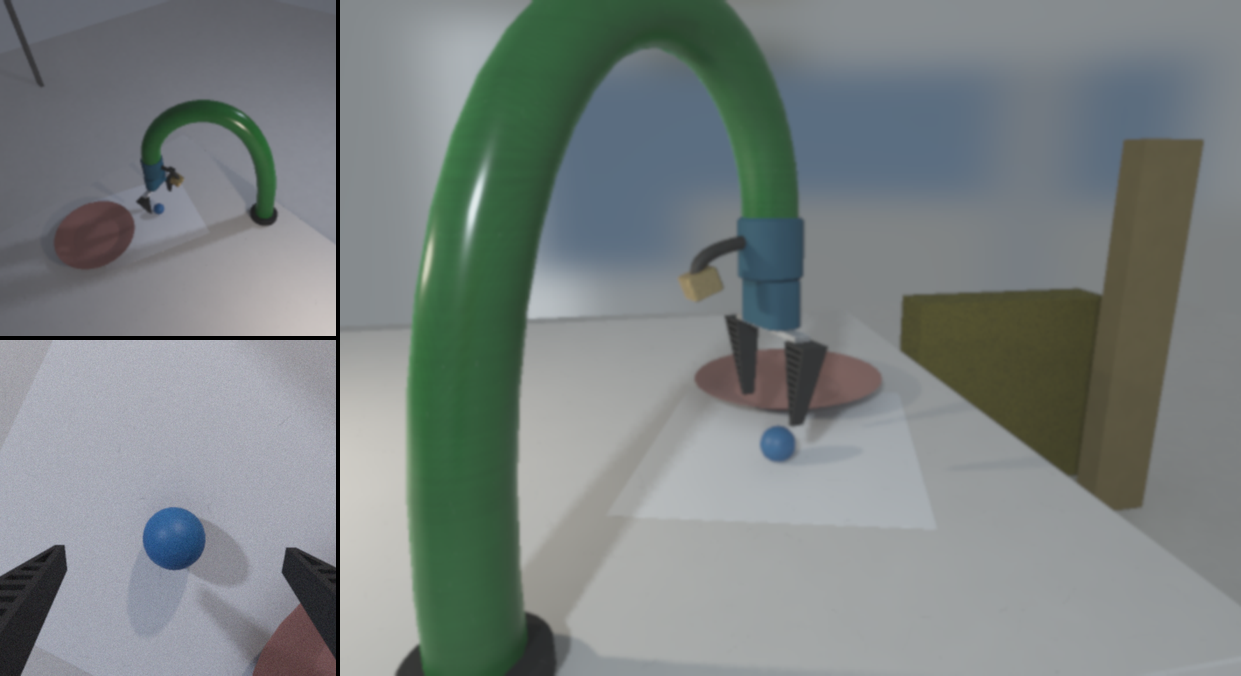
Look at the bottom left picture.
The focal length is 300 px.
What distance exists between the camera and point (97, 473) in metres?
0.195

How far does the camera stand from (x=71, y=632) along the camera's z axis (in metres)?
0.238

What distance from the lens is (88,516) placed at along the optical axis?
0.205m

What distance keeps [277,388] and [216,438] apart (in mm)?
44

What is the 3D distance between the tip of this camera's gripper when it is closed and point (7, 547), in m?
0.139

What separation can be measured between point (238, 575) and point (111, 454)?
0.412 feet

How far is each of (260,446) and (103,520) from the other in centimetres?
11.5

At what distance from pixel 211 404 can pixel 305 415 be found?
0.189 ft

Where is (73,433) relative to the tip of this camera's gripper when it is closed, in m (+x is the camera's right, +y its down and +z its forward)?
(-0.063, -0.072, 0.041)

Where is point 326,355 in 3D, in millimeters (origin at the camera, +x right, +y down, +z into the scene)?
(90, -87, 175)

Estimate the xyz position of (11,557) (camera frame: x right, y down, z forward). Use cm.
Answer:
(-11.6, 3.7, 21.5)

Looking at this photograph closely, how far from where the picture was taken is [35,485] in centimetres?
19.7

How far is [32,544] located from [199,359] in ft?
0.547

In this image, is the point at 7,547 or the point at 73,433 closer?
the point at 73,433

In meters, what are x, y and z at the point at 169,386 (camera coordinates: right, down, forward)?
(0.001, -0.073, 0.178)

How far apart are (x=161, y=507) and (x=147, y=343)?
0.100 metres

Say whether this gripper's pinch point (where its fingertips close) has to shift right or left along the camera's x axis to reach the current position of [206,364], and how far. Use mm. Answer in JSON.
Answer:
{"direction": "right", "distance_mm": 19}

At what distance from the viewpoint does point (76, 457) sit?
191 mm

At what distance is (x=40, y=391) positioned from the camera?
0.178 metres

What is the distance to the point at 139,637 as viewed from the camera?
9.46 inches

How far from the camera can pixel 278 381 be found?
0.586ft

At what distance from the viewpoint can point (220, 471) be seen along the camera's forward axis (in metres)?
0.196

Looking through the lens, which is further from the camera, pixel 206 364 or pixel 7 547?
pixel 7 547
